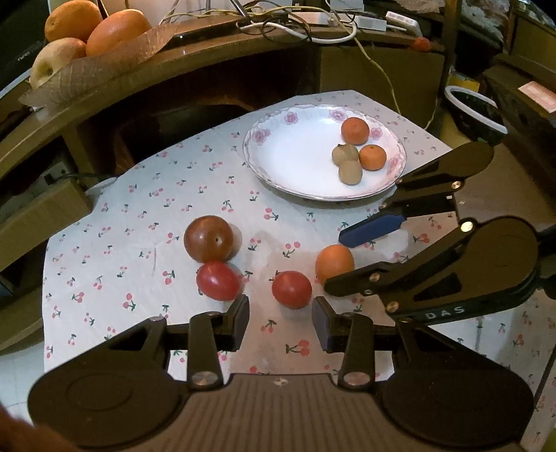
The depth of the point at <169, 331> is 93 mm.
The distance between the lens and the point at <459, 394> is 43 mm.
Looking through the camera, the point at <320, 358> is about 172 mm away.
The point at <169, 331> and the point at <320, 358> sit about 118 mm from each other.
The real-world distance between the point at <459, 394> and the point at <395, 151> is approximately 276 mm.
